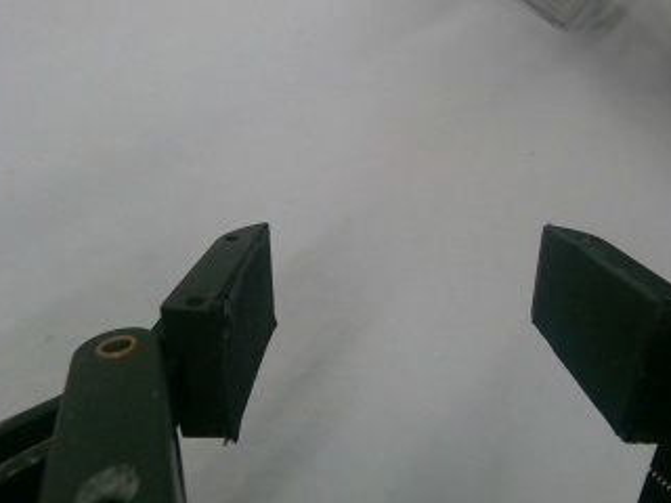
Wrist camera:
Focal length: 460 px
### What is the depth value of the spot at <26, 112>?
18.2 centimeters

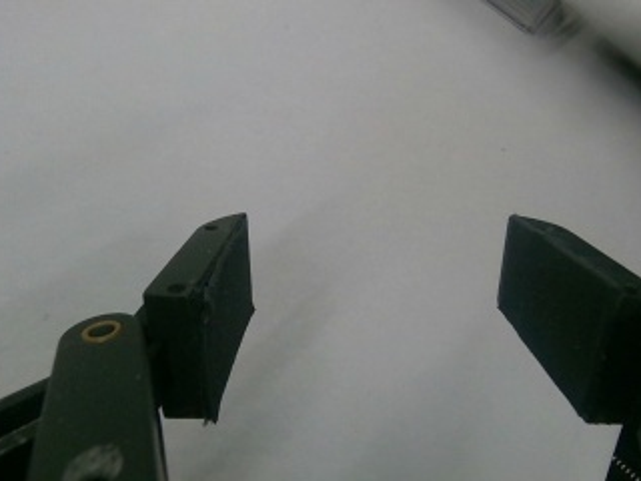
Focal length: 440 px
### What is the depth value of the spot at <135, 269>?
15.4 centimeters

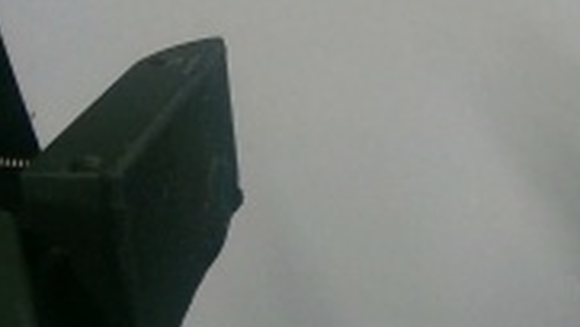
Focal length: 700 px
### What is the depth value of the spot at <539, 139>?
15.7 centimeters

